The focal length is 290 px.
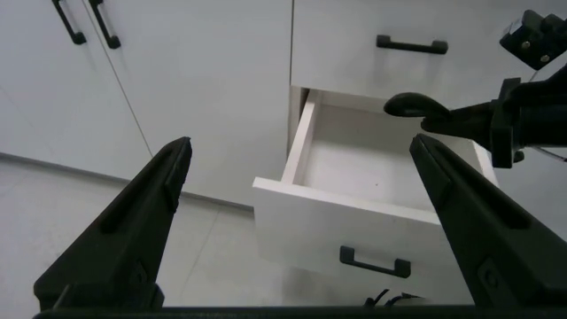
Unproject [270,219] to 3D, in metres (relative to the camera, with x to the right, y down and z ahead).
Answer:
(-0.017, 0.080, 0.400)

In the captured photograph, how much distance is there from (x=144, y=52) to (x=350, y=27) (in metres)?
0.390

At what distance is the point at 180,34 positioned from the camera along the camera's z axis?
51.0cm

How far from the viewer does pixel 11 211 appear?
3.111ft

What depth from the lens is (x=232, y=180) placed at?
30.27 inches

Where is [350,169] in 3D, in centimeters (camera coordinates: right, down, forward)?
(14.6, 1.7, 62.4)

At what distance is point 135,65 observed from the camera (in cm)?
58.0

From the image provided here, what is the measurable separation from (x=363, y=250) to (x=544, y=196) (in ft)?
1.507

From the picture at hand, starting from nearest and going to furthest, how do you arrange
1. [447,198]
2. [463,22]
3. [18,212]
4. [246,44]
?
[447,198] → [463,22] → [246,44] → [18,212]

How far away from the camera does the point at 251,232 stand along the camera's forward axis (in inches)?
35.19

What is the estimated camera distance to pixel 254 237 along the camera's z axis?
0.882 meters

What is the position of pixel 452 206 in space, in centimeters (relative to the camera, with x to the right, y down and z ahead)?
(5.9, 1.6, 9.9)

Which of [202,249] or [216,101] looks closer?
[216,101]

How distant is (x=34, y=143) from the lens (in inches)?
34.39

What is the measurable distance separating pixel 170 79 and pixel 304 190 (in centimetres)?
39.9

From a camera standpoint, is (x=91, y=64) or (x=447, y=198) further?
(x=91, y=64)

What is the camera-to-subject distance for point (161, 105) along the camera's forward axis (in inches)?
25.26

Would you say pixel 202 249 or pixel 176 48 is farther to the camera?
pixel 202 249

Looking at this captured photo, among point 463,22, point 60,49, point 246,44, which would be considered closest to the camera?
point 463,22

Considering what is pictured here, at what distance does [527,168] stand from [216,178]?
2.276 ft

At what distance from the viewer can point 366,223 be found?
1.185ft

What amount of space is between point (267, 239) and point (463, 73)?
15.87 inches

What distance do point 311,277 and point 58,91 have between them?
31.92 inches
